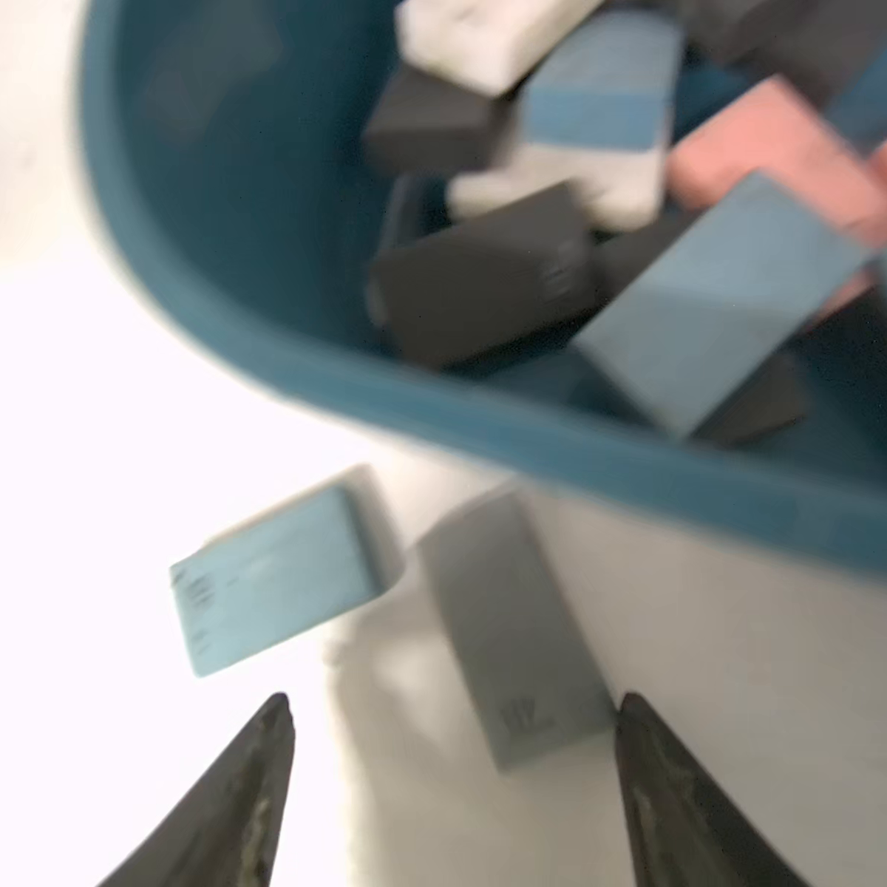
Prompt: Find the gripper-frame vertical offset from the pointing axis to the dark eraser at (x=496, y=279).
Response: 7.1 cm up

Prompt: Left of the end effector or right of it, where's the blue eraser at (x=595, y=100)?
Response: right

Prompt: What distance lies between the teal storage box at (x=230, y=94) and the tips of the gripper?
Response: 11.1 cm

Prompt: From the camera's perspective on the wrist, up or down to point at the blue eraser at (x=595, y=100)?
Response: up

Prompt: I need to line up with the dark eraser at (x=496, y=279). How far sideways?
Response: 0.9 cm right

